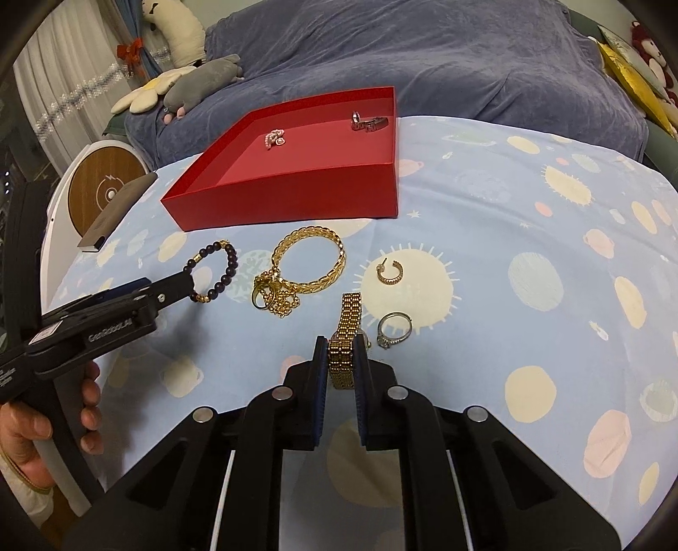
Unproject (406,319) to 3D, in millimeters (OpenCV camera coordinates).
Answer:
(40, 26, 151)

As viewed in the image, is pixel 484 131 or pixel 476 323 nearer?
pixel 476 323

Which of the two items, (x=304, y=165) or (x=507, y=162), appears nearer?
(x=507, y=162)

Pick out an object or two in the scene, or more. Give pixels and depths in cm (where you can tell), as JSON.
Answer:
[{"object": "blue spotted cloth", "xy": [530, 221], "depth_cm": 17.1}, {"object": "gold hoop earring", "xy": [390, 271]}, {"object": "red box", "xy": [297, 195], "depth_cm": 19.8}, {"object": "gold watch", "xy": [348, 329], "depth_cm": 13.7}, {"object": "silver ring", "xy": [394, 329]}]

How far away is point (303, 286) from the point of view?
17.9 cm

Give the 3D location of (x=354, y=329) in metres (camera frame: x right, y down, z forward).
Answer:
(0.008, 0.029, 0.138)

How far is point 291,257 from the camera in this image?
0.654 feet

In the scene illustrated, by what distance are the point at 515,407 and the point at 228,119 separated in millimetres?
1039

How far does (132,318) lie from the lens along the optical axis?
0.11 metres

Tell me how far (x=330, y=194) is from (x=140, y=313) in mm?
154

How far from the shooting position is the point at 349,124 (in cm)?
33.5

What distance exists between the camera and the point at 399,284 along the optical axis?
0.17m

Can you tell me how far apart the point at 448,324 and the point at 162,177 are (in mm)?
555

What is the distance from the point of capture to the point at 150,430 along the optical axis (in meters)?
0.13

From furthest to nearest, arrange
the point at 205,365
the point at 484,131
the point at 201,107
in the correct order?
the point at 201,107
the point at 484,131
the point at 205,365

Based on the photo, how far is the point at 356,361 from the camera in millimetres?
105

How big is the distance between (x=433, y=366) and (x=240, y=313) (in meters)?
0.13

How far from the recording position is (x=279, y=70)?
88.0 centimetres
